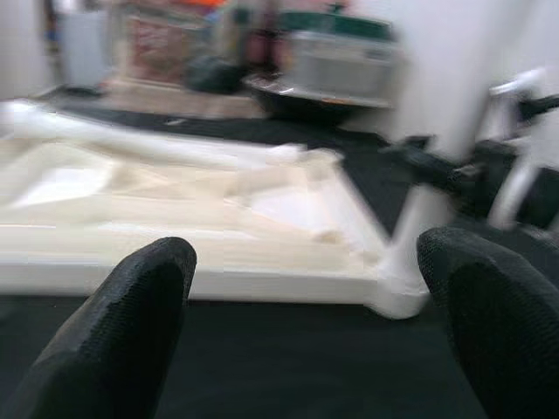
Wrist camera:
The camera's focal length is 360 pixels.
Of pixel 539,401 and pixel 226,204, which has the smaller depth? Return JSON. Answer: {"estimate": "pixel 539,401"}
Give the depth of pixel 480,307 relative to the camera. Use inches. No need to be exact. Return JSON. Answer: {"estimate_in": 3}
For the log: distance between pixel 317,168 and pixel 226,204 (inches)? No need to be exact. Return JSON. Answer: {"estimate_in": 8}
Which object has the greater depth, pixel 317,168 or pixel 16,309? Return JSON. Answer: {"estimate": "pixel 317,168"}
